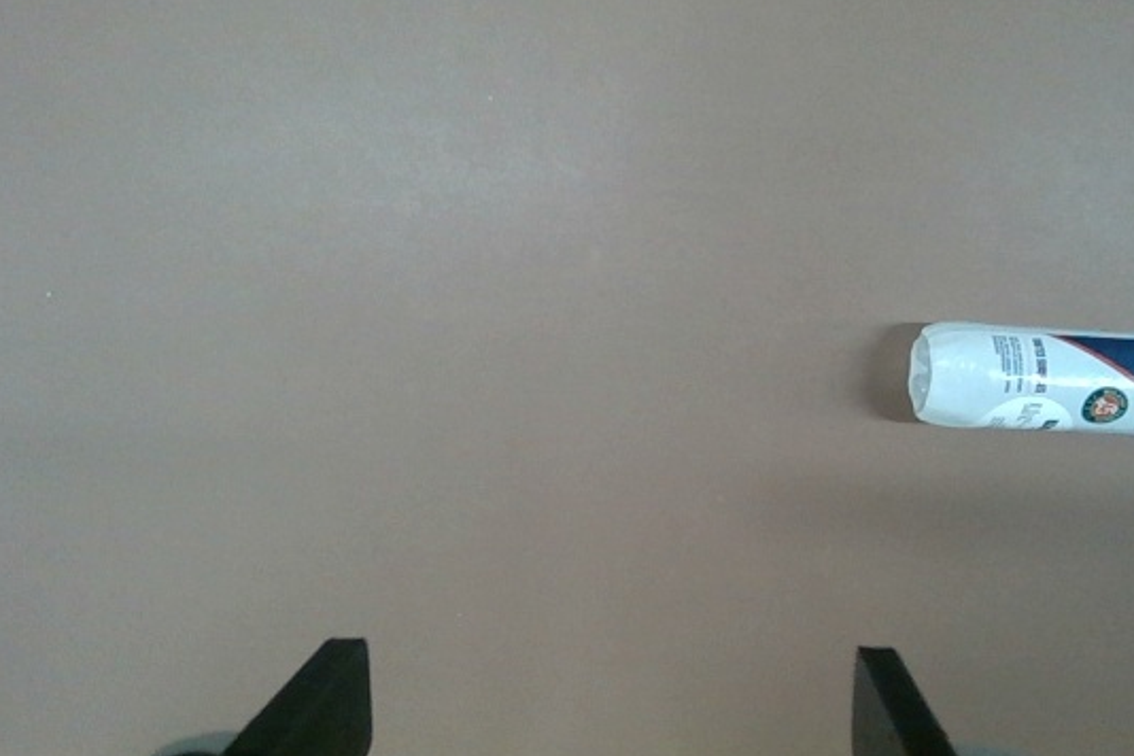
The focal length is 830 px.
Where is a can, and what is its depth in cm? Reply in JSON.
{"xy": [977, 374], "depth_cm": 55.2}
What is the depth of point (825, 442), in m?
0.638
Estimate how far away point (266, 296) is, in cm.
63.5
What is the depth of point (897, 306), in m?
0.620
